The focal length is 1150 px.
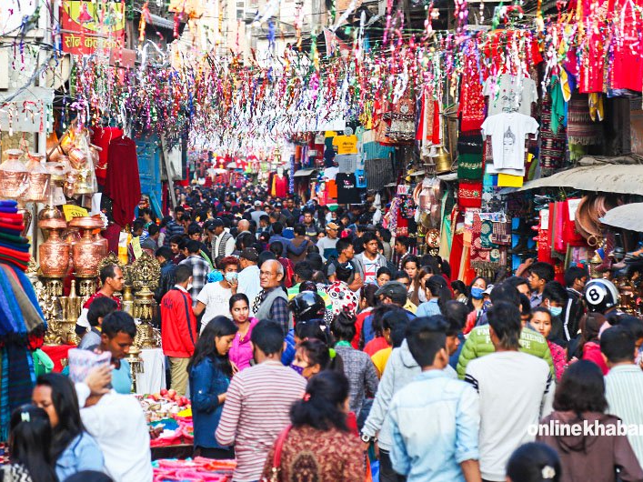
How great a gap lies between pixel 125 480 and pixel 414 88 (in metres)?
15.5

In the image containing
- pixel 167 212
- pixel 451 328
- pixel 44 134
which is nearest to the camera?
pixel 451 328

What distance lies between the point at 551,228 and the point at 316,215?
18.0m

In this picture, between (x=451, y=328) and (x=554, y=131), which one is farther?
(x=554, y=131)

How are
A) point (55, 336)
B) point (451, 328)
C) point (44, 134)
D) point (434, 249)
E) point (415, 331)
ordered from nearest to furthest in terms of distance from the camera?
1. point (415, 331)
2. point (451, 328)
3. point (55, 336)
4. point (44, 134)
5. point (434, 249)

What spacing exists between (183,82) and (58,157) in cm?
543

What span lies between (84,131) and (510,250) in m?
6.39

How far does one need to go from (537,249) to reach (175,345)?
6435 millimetres

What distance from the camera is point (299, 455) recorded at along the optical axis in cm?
496

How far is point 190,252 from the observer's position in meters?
13.2

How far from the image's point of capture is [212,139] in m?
31.4

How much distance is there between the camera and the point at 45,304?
38.8ft

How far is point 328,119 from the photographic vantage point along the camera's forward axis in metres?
25.2

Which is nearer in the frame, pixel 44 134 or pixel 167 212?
pixel 44 134

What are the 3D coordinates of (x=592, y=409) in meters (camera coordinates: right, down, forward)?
(1.27, 0.79, 5.41)

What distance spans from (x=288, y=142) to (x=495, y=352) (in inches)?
1542

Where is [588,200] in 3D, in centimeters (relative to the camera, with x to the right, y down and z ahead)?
(322, -49, 1386)

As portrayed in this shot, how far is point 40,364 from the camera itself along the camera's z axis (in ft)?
28.8

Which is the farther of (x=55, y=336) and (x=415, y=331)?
(x=55, y=336)

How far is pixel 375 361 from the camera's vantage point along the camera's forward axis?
7.87m

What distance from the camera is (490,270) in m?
16.9

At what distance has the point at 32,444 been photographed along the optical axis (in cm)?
489

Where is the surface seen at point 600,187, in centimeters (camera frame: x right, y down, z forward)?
(320, -61, 1319)
